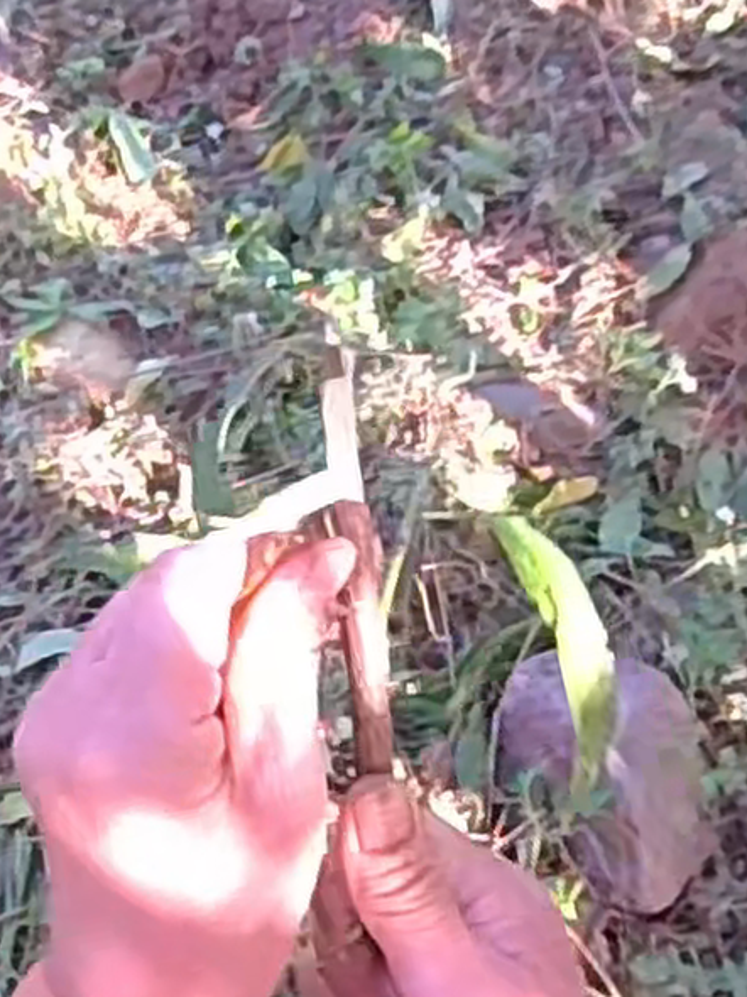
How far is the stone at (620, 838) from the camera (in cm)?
86.1
